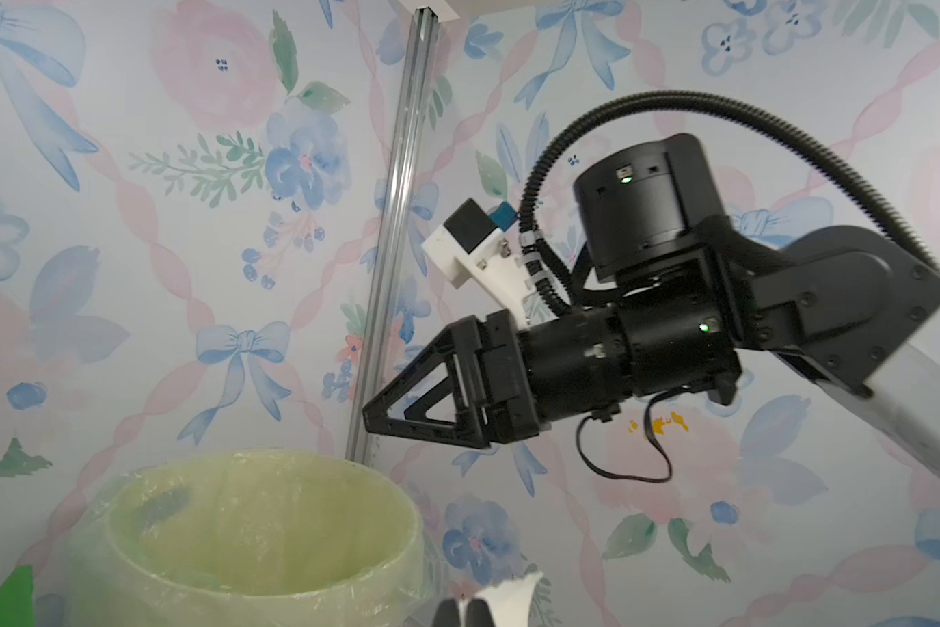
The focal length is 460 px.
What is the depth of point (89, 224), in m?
0.494
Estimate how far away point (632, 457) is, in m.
0.629
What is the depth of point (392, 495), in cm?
50.5
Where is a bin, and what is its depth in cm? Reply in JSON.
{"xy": [248, 561], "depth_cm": 50.6}
